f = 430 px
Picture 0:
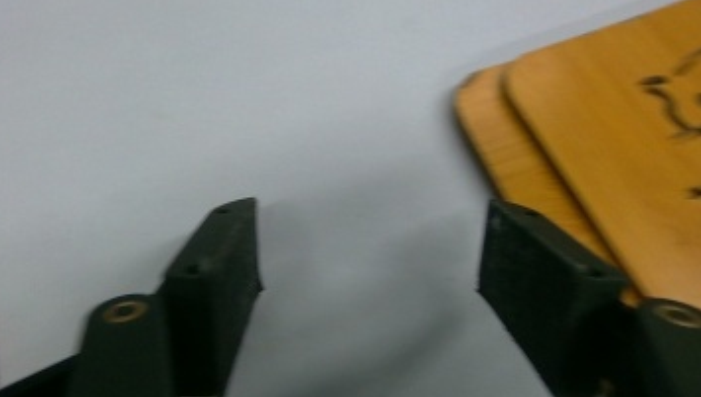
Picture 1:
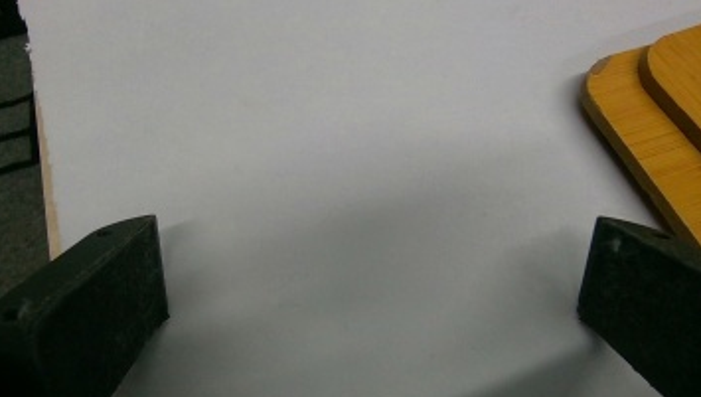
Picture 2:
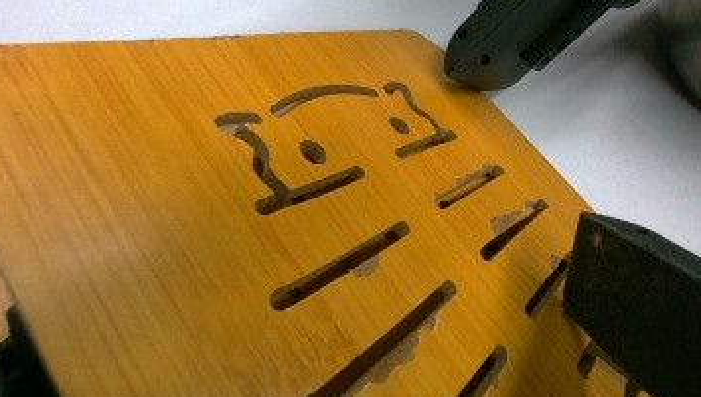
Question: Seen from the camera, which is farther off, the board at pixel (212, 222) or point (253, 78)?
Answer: point (253, 78)

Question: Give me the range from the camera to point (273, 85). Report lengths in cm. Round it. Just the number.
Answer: 9

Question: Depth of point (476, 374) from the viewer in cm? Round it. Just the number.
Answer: 8

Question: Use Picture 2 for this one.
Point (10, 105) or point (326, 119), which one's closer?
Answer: point (10, 105)

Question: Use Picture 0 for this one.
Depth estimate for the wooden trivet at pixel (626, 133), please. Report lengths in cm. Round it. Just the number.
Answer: 13

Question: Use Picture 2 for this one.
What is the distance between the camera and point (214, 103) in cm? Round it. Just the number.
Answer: 8

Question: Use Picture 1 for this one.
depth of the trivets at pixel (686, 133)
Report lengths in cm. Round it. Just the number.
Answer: 11

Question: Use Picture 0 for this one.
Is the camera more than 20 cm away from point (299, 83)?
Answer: No

